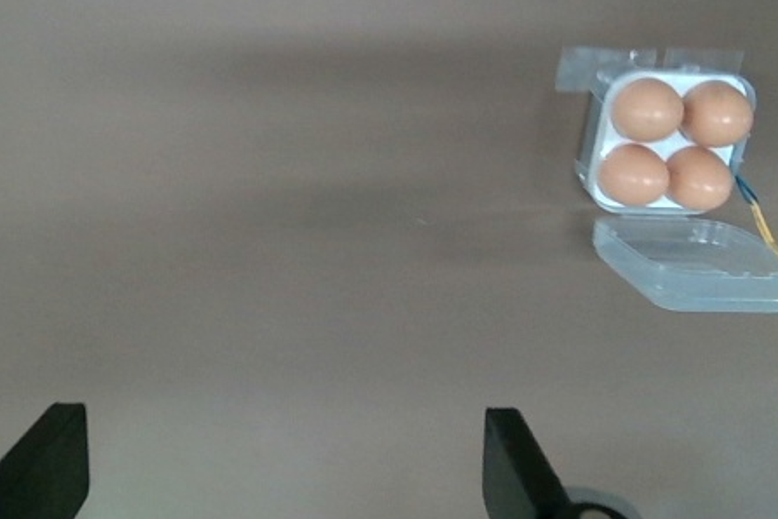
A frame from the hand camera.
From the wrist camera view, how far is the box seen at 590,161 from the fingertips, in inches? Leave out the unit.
14.1
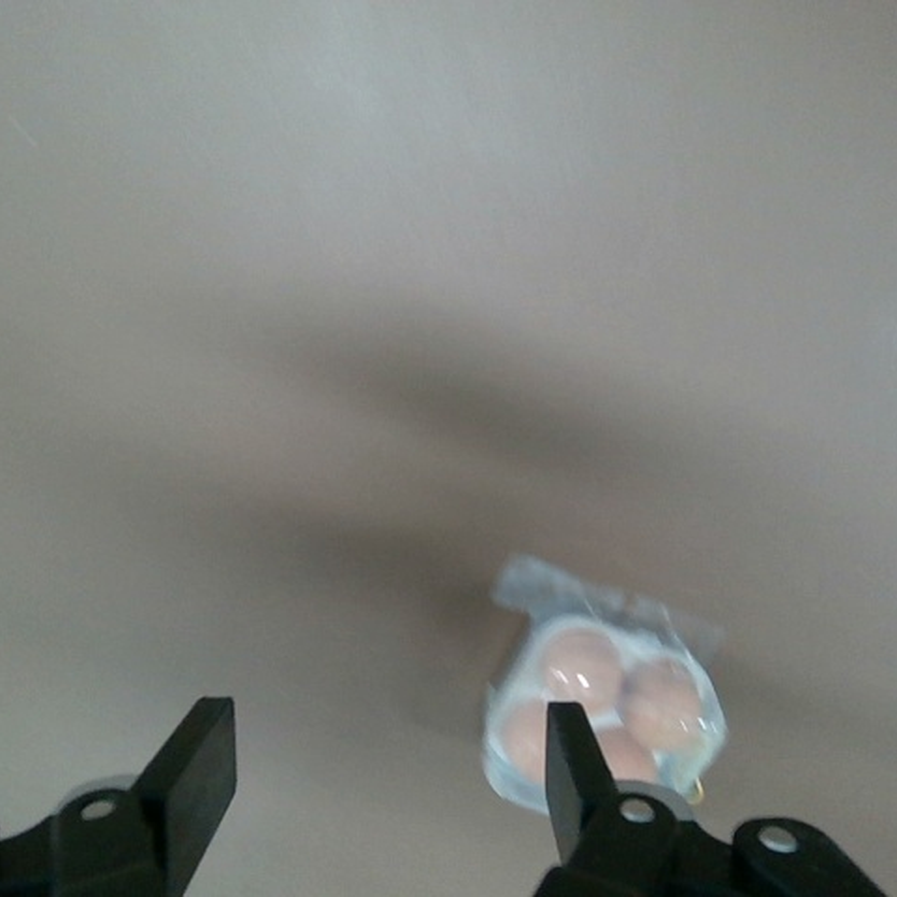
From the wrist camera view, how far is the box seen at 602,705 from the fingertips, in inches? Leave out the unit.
9.2
